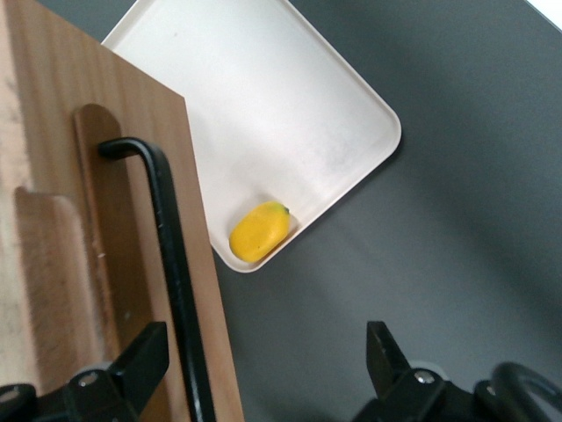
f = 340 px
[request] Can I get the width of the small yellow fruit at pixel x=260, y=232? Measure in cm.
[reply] About 5.2 centimeters
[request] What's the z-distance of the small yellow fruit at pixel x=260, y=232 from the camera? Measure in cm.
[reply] About 37.9 centimeters
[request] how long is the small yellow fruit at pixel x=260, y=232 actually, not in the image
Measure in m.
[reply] About 0.080 meters
